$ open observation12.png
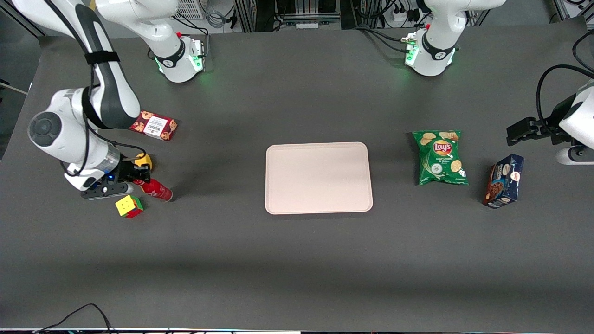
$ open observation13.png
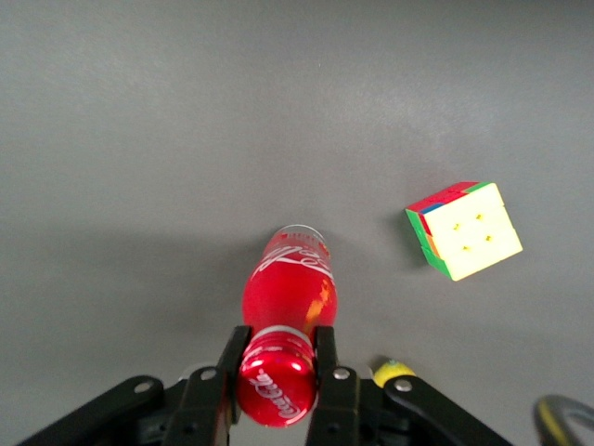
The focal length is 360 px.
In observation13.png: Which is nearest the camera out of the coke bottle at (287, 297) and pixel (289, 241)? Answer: The coke bottle at (287, 297).
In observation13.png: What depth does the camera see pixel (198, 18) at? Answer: 29.4 cm.
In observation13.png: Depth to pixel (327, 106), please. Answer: 30.3 cm.
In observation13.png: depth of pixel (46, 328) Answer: 33.3 cm.
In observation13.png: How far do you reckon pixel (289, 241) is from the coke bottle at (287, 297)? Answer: 8.3 cm.
